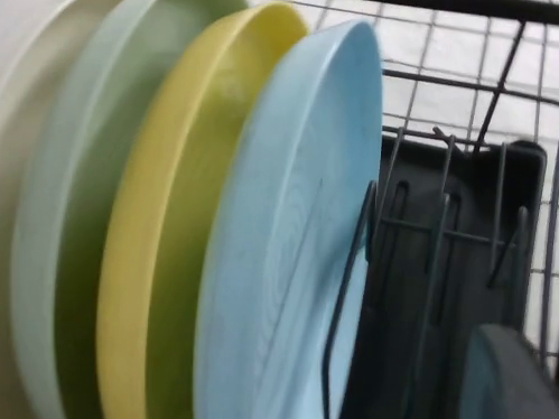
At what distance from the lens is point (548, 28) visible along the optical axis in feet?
1.734

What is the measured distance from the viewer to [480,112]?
470 mm

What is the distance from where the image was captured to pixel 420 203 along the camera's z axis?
407 mm

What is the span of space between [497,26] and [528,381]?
1.602 feet

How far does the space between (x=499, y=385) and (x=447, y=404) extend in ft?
0.835

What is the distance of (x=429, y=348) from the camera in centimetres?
35.1

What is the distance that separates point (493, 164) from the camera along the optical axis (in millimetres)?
421

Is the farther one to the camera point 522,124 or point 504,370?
point 522,124

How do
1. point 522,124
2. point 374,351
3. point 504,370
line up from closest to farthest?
point 504,370
point 374,351
point 522,124

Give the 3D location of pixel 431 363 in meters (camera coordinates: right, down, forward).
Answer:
(0.077, 0.078, 0.346)

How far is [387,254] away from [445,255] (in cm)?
3.2

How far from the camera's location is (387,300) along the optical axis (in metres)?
0.366

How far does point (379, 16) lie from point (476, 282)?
0.841 feet

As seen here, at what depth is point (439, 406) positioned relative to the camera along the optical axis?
332mm

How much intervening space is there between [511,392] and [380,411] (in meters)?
0.251

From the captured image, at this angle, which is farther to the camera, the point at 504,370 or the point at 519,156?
the point at 519,156

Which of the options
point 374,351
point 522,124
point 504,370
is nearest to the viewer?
point 504,370

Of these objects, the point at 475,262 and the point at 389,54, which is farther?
the point at 389,54

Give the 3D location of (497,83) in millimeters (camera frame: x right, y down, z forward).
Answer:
(155, -90, 487)

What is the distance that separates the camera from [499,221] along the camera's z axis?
0.389m

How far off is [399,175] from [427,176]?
0.017 m

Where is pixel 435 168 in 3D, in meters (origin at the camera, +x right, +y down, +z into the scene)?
(0.097, -0.025, 0.424)

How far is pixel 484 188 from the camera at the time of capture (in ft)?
1.357
